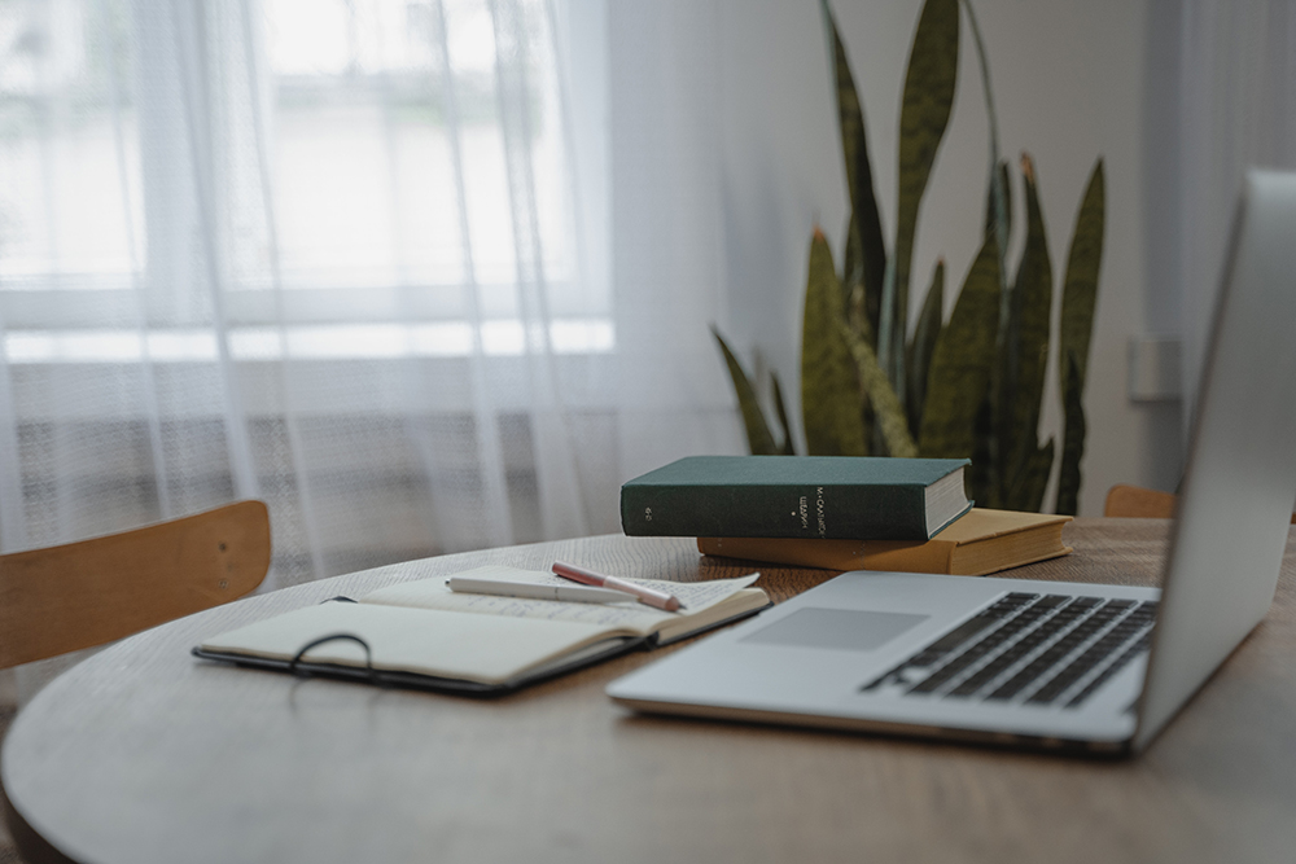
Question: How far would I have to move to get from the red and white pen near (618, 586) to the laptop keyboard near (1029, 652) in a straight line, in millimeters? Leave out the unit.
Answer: 264

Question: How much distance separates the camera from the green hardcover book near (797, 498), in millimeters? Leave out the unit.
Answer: 1014

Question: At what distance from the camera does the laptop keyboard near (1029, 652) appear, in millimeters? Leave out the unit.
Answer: 796

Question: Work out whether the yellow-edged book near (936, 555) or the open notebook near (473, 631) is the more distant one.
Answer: yellow-edged book

